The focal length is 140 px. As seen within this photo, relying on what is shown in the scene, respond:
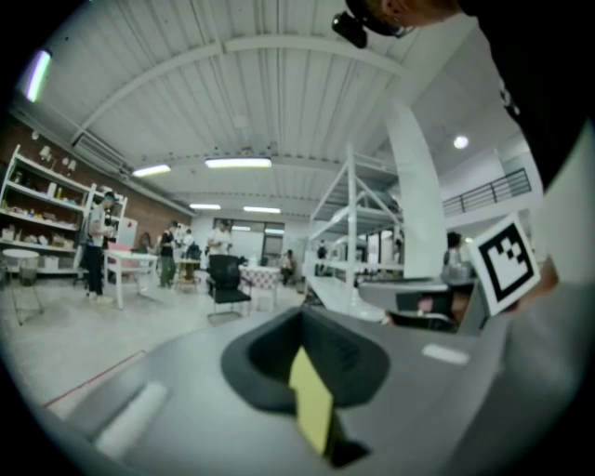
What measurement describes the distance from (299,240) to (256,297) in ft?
9.14

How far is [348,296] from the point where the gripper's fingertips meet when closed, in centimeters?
89.7

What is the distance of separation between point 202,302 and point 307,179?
3.43m

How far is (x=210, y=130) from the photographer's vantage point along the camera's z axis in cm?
167.7

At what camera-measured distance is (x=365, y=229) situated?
1.63m

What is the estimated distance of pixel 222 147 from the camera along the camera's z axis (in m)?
2.10

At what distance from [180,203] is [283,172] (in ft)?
14.22

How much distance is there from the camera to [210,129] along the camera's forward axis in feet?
5.44

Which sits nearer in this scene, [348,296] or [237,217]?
[348,296]

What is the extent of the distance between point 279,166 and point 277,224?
2880mm

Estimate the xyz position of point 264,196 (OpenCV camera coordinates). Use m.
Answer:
(-1.101, -1.341, 4.286)

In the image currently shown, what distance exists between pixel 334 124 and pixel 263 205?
331.9 cm

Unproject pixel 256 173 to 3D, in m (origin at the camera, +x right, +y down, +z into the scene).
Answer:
(-0.998, -1.520, 3.007)

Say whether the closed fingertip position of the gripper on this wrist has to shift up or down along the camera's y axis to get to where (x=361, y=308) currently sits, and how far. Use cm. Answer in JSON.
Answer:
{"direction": "down", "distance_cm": 55.4}

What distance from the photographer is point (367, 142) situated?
1.85m

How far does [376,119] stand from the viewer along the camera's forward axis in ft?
4.57

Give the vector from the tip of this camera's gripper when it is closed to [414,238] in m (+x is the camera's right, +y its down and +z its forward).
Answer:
(0.797, -0.055, 0.710)

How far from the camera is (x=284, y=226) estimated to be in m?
5.19

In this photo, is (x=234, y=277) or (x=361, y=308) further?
(x=234, y=277)

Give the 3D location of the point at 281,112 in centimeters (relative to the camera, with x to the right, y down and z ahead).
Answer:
(-23.7, -168.0, 147.4)

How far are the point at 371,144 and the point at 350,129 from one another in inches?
18.61

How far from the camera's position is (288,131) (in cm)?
181.7

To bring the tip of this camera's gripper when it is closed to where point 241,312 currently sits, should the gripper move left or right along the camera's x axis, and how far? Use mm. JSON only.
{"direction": "left", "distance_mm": 956}

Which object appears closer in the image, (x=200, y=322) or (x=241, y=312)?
(x=200, y=322)

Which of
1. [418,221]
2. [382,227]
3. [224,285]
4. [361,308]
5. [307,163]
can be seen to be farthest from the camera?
[307,163]

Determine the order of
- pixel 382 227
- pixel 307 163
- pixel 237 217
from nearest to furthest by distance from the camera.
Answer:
pixel 382 227, pixel 307 163, pixel 237 217

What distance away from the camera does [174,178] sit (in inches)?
116.07
